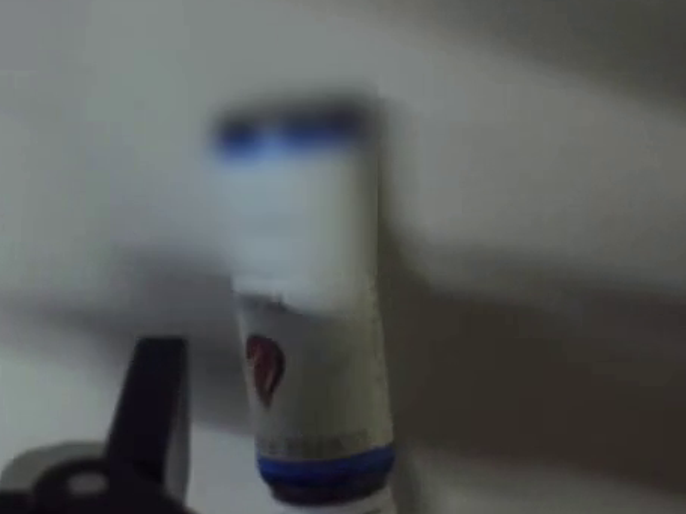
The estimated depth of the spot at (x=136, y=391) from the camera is 13.7 cm.
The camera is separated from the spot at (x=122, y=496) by 11.3 cm.
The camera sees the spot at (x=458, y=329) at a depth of 19.5 cm.
